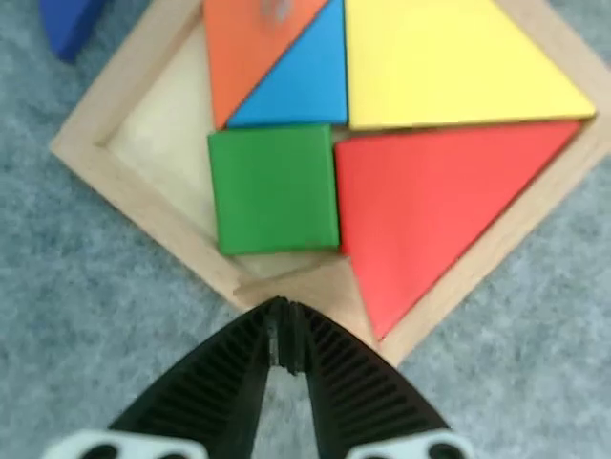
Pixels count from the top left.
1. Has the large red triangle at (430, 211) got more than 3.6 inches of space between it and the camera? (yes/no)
yes
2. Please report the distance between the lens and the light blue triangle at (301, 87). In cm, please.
Roughly 11.9 centimetres.
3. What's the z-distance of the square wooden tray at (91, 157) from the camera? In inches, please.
Around 5.0 inches.
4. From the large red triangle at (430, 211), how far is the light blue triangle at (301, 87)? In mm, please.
Around 51 millimetres, point to point.
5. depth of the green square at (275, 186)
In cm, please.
Looks like 12.4 centimetres.
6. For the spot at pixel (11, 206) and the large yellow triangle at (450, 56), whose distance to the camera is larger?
The spot at pixel (11, 206).
